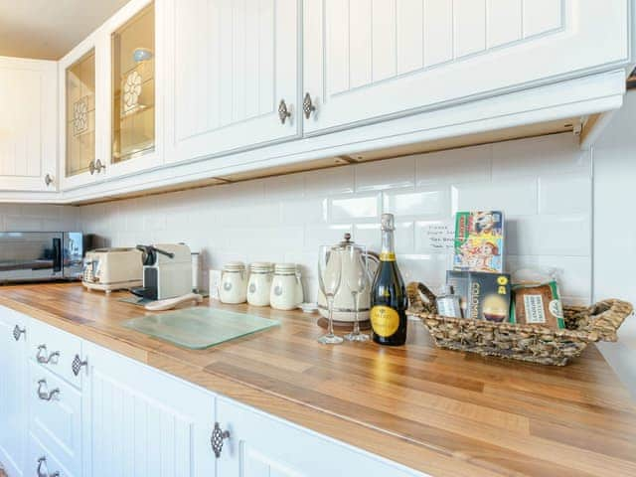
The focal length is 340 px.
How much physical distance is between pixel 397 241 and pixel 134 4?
4.51 feet

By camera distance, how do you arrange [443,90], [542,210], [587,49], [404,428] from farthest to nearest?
[542,210]
[443,90]
[587,49]
[404,428]

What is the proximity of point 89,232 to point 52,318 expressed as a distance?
139 cm

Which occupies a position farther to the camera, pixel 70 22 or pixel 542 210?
pixel 70 22

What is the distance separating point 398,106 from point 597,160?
19.6 inches

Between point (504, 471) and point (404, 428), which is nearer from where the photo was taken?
point (504, 471)

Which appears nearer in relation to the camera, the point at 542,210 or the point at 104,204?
the point at 542,210

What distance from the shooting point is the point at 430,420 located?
18.4 inches

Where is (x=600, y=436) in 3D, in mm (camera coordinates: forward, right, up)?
(425, 351, -246)

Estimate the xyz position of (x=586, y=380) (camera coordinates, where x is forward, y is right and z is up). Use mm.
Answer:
(600, 471, -248)

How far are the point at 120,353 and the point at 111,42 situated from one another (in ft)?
4.47

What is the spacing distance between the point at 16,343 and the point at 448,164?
1.74m

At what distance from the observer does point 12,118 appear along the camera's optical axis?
5.96 feet

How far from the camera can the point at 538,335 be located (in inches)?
24.9

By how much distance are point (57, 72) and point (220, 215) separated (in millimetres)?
1333

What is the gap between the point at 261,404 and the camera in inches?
22.5

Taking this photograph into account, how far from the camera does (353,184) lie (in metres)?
1.16

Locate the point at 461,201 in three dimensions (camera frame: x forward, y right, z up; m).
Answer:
(0.96, 0.40, 0.10)

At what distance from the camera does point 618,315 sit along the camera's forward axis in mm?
622

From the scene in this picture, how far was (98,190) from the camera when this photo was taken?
1619 millimetres

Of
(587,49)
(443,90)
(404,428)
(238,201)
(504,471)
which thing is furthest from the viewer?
(238,201)

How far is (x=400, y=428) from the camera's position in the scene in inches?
17.7

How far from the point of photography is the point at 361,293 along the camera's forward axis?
3.15 ft
